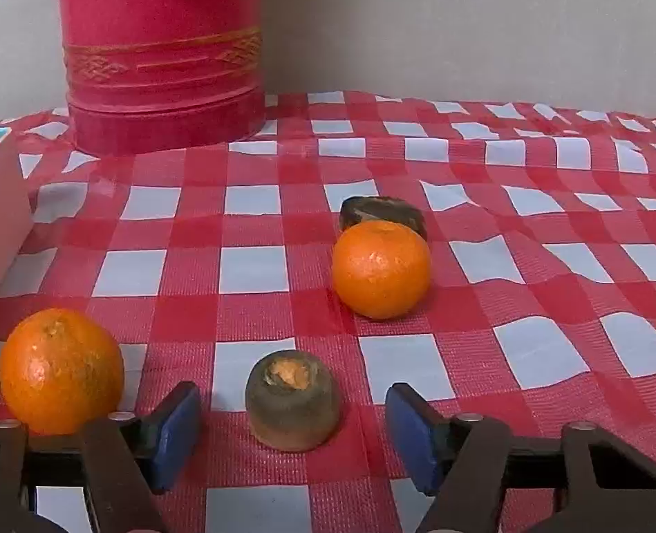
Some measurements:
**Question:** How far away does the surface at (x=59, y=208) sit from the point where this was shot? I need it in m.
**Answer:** Around 0.263 meters

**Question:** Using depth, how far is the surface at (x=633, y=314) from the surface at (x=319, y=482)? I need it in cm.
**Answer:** Around 16.8 centimeters

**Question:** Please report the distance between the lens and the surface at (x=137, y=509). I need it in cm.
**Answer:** Around 6.7 centimeters

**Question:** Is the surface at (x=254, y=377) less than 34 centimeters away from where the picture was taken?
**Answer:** Yes

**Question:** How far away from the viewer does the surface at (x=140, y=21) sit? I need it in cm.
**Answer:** Around 27.0 centimeters

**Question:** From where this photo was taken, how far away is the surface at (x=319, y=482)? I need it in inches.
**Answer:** Around 5.7 inches

